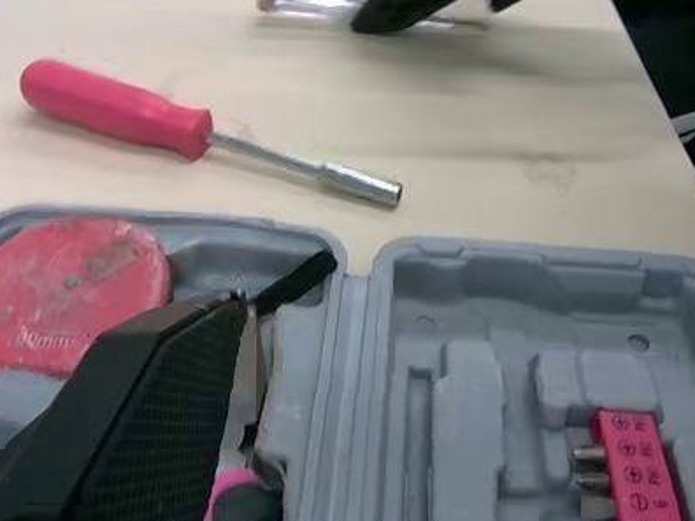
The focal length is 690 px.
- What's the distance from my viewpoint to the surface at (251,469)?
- 18.3 centimetres
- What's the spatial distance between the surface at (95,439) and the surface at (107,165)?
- 25.1 centimetres
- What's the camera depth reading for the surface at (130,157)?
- 30.0 centimetres
